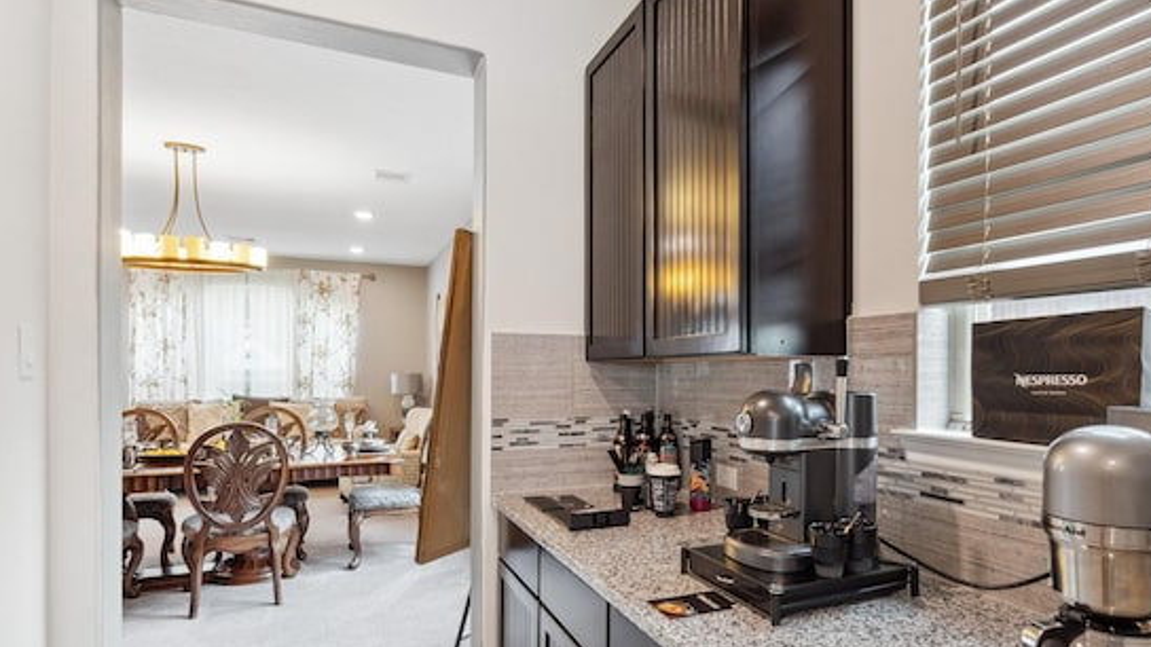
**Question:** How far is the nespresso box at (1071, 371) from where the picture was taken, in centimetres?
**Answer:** 107.2 centimetres.

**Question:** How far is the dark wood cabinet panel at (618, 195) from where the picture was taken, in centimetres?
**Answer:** 195.4 centimetres.

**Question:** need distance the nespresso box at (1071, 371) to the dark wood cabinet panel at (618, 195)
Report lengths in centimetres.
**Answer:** 116.0 centimetres.

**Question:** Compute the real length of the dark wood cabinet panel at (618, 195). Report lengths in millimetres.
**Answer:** 855 millimetres.

